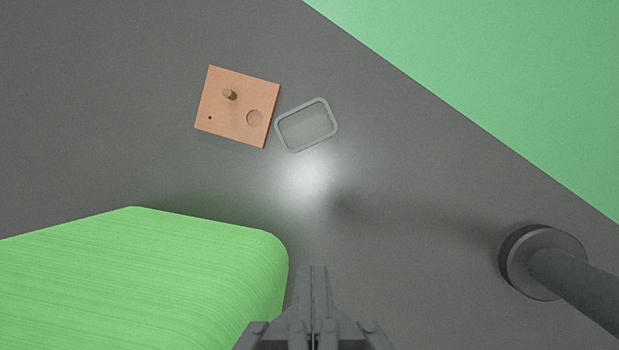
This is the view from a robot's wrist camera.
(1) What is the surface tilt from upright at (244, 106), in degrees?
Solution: 90 deg.
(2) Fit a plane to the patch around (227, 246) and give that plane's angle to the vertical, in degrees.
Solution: 0 deg.
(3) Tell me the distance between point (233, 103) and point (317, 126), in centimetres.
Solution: 11 cm.
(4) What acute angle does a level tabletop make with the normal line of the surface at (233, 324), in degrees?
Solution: 0 deg.
